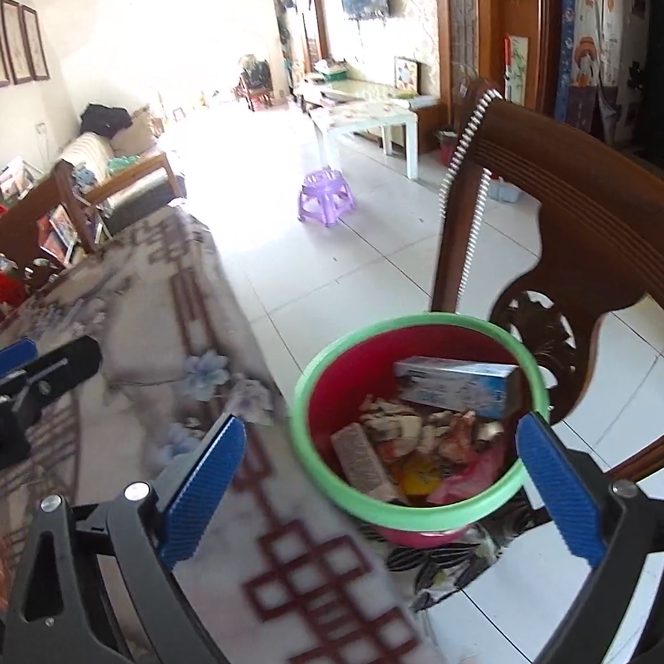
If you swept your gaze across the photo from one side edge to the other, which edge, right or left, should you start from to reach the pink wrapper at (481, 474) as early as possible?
Right.
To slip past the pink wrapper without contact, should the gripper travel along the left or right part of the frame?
Left.
